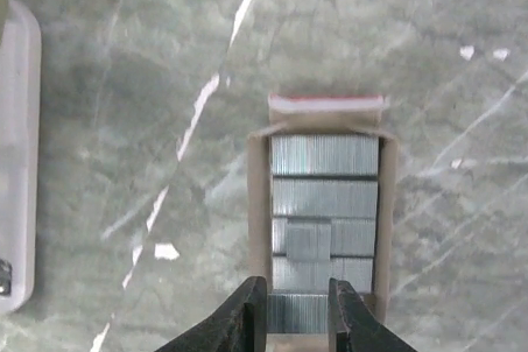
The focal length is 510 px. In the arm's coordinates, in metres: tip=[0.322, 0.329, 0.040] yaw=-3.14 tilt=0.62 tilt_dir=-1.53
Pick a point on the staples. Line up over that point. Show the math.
Staples: at (324, 199)
Spot straight below the gripper: (303, 264)
Gap right in the picture ≈ 0.007 m
Gap up in the picture ≈ 0.023 m
Picture right, in the arm's axes = (cos(yaw), sin(yaw)) = (cos(-3.14), sin(-3.14)) = (-1.000, -0.002)
Picture up, in the arm's axes = (-sin(yaw), cos(yaw)) = (0.002, -1.000)
Move = gap right · picture right + gap up · picture up = 0.007 · (-1.000, -0.002) + 0.023 · (0.002, -1.000) = (-0.007, -0.023) m
New position = tip + move = (0.322, 0.329) + (-0.007, -0.023) = (0.315, 0.306) m
Length of the move = √((-0.007)² + (-0.023)²) = 0.024 m
Lined up already (within 0.02 m)? 0.024 ≥ 0.02, so no
